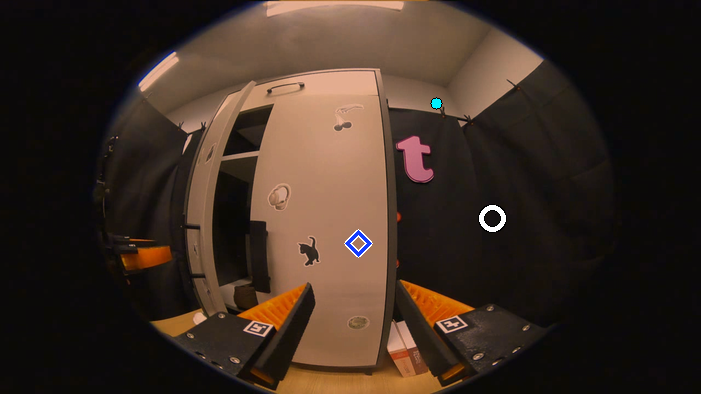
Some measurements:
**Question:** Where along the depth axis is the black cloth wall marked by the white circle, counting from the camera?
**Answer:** 648 millimeters

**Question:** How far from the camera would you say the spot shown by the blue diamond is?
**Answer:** 289 millimeters

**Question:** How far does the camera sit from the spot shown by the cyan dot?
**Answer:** 1348 millimeters

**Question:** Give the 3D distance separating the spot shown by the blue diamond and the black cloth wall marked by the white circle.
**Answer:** 777 millimeters

